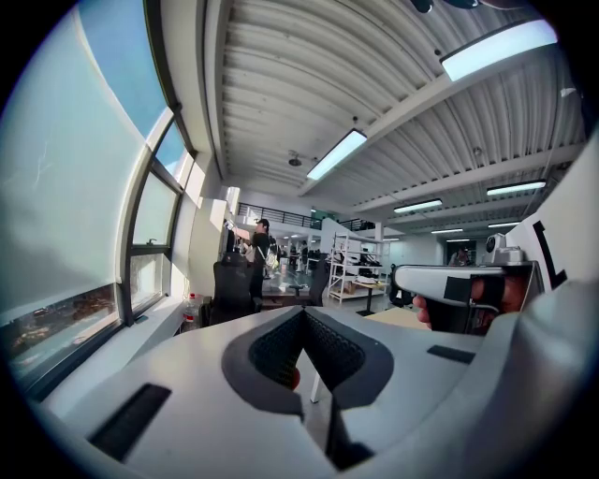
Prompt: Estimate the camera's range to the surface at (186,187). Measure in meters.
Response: 1.6 m

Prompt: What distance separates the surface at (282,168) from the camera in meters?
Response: 2.6 m

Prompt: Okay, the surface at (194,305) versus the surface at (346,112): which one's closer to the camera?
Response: the surface at (346,112)

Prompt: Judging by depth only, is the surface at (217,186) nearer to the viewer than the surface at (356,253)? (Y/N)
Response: Y

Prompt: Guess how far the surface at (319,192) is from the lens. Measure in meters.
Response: 3.4 m

